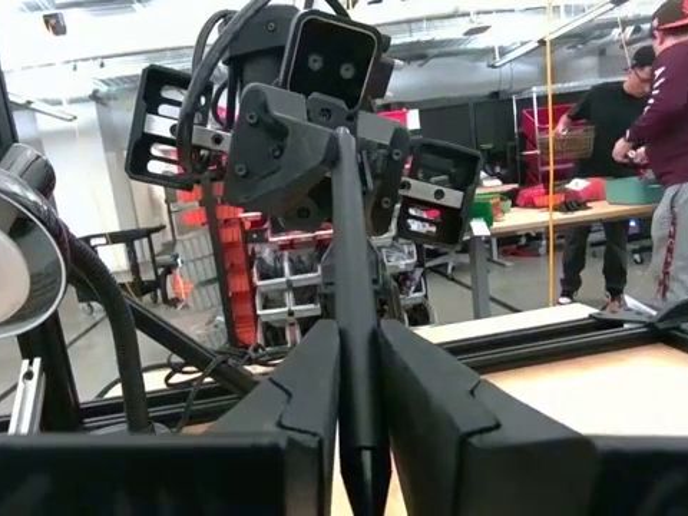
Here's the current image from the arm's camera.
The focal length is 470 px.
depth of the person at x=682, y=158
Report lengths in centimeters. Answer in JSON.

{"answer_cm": 200.6}

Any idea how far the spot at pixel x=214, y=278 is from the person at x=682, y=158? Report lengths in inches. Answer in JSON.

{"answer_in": 88.3}

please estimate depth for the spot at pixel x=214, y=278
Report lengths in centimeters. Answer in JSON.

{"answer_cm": 250.8}

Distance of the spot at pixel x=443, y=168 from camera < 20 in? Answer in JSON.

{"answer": true}

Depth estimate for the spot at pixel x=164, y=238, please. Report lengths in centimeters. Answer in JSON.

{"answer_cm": 423.0}

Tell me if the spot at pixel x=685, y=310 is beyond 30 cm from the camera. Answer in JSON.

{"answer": true}

